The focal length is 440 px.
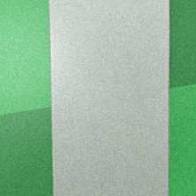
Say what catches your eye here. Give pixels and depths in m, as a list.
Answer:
- block [109, 73]: 0.120 m

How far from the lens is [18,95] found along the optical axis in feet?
0.488

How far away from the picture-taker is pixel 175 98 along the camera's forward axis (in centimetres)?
14.6

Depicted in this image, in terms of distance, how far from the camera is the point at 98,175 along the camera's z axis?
0.404 ft

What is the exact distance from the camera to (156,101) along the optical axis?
0.120 meters
